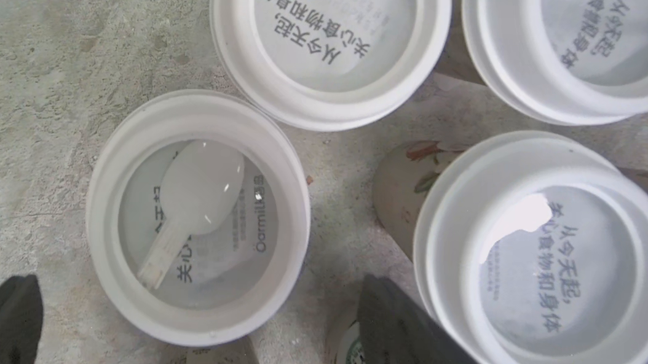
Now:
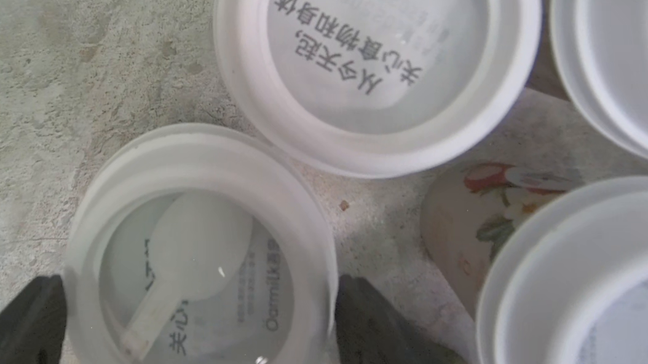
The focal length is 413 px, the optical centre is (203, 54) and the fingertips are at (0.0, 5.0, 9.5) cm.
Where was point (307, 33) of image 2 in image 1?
[284, 16]
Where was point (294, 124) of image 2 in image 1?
[275, 84]
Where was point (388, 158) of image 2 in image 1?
[345, 111]
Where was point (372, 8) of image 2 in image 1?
out of view
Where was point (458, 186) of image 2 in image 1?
[402, 158]
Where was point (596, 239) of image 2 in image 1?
[495, 174]
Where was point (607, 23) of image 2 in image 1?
[497, 13]
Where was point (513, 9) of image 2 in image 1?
[433, 0]
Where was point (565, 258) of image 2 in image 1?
[474, 189]
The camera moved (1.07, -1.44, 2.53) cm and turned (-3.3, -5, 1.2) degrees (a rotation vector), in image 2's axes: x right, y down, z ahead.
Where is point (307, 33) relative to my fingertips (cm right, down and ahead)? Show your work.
In image 1: (284, 16)
Lens distortion: small
Without the rotation = (284, 16) rotated by (3.3, 5, -1.2) degrees = (322, -11)
Disparity in y = -11 - 33 = -44 px
Pixels from centre = -11 - 54 = -65 px
Depth = (focal length × move down - pixels from centre × move ahead) / disparity = (413 × (-1.44) - (-65) × 2.53) / (-44) = (-594.72 - (-164.45)) / (-44) = -430.27 / (-44) = 9.8 cm
Right of the camera = (x - centre x) × depth / focal length = (307 - 203) × 9.8 / 413 = 2.5 cm
Down from the camera = (y - centre y) × depth / focal length = (33 - 54) × 9.8 / 413 = -0.5 cm
Offset = (right, down, depth) - fingertips = (2.5, -0.5, 9.8) - (0.0, 5.0, 9.5) = (2.5, -5.5, 0.3) cm
If I closed now, would that point be between the fingertips? no
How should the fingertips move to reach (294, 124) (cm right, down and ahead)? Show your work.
In image 1: (275, 84)
Lens distortion: small
Without the rotation = (275, 84) rotated by (3.3, 5, -1.2) degrees = (313, 59)
Disparity in y = 59 - 124 = -65 px
Pixels from centre = 59 - 54 = 5 px
Depth = (focal length × move down - pixels from centre × move ahead) / disparity = (413 × (-1.44) - 5 × 2.53) / (-65) = (-594.72 - 12.65) / (-65) = -607.37 / (-65) = 9.3 cm
Right of the camera = (x - centre x) × depth / focal length = (294 - 203) × 9.3 / 413 = 2.0 cm
Down from the camera = (y - centre y) × depth / focal length = (124 - 54) × 9.3 / 413 = 1.6 cm
Offset = (right, down, depth) - fingertips = (2.0, 1.6, 9.3) - (0.0, 5.0, 9.5) = (2.0, -3.4, -0.2) cm
If I closed now, would that point be between the fingertips? no
